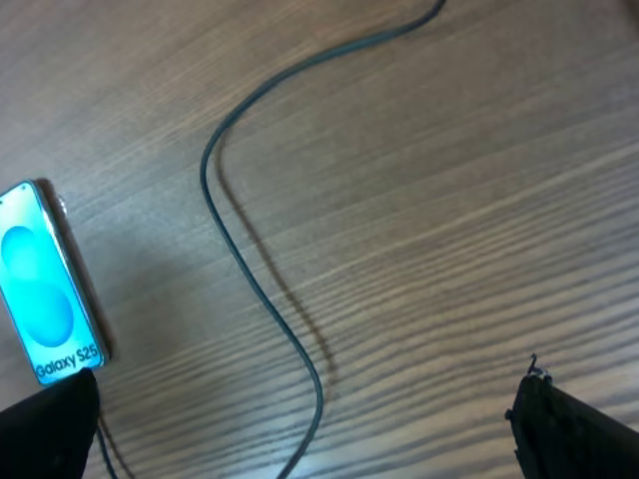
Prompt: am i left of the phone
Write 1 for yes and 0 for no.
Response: 0

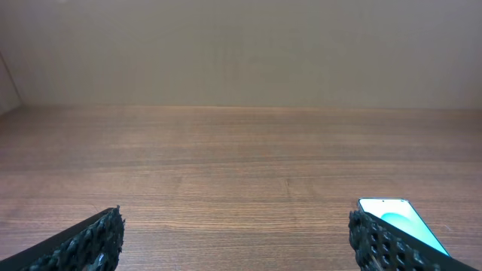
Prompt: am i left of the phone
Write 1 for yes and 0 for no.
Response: 1

